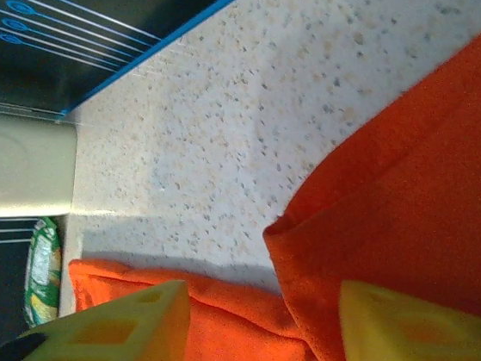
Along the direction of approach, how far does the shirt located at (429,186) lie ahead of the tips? roughly 19 mm
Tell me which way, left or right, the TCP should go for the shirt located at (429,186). right
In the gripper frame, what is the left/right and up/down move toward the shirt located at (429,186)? right by 49 mm / up by 24 mm
